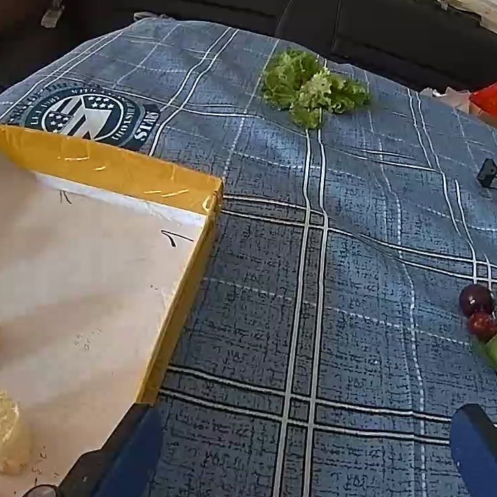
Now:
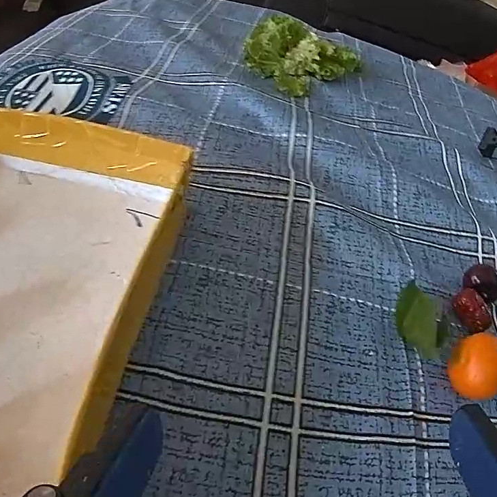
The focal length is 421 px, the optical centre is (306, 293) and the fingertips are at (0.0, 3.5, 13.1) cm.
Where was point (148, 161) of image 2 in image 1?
[181, 189]
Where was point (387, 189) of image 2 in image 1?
[392, 218]
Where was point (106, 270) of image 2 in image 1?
[145, 285]
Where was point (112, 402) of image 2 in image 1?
[155, 397]
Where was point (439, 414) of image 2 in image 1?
[436, 414]
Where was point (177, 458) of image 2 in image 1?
[210, 445]
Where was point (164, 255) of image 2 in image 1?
[199, 274]
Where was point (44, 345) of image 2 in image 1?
[91, 348]
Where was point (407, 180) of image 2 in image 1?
[410, 210]
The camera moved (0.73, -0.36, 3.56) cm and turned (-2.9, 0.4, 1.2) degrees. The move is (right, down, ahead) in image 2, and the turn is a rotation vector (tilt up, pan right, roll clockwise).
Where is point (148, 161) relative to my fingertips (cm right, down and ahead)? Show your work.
In image 1: (181, 189)
Lens distortion: too large to triangulate
Depth by eye ≈ 23.3 cm
Right of the camera ≈ -9.6 cm
Down from the camera ≈ -8.0 cm
Offset = (right, down, depth) − fingertips = (-9.6, -8.0, 23.3) − (0.0, 3.5, 13.1) = (-9.6, -11.5, 10.2) cm
Between the fingers? no
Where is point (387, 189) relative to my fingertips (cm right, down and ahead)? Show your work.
In image 1: (392, 218)
Lens distortion: small
With the camera's turn undone = (392, 218) rotated by (2.9, -0.4, -1.2) degrees = (388, 194)
Shift in y = 194 − 189 = 5 px, too small to triangulate
Depth by eye ≈ 31.8 cm
Right of the camera ≈ 6.3 cm
Down from the camera ≈ -8.2 cm
Offset = (right, down, depth) − fingertips = (6.3, -8.2, 31.8) − (0.0, 3.5, 13.1) = (6.3, -11.7, 18.7) cm
Between the fingers? no
